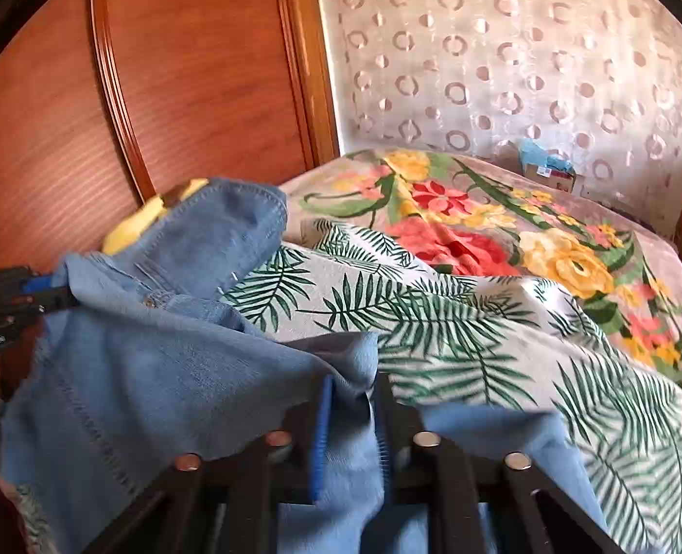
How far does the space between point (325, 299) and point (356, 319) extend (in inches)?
1.47

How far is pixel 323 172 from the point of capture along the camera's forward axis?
107.5cm

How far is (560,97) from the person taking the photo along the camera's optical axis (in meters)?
1.124

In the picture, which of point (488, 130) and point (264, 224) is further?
point (488, 130)

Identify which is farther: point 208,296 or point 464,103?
point 464,103

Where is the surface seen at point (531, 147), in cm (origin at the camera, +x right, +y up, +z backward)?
(103.6, 75.7, -136.6)

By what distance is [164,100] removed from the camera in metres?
0.621

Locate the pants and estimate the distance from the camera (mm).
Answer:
(159, 364), 146 mm

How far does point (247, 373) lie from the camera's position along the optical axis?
0.463 feet

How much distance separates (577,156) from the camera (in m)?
1.239

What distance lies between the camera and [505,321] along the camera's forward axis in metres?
0.232

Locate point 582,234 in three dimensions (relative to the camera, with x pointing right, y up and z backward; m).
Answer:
(0.755, 0.163, -0.751)

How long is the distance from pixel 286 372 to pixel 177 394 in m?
0.063

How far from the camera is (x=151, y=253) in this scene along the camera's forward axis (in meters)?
0.269

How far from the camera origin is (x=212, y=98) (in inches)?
29.41

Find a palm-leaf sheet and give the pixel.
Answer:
[451, 325]

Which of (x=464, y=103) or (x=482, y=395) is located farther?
(x=464, y=103)

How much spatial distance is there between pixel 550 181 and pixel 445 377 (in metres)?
1.535

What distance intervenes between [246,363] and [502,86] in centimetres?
184.4
